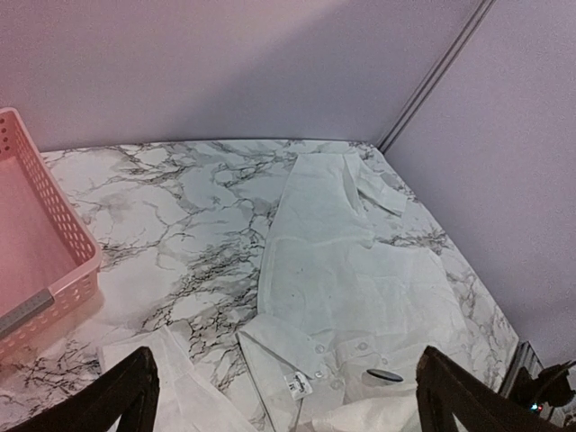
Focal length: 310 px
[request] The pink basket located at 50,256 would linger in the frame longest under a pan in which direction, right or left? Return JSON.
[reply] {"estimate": "left"}
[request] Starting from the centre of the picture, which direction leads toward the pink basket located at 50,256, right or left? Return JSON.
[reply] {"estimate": "left"}
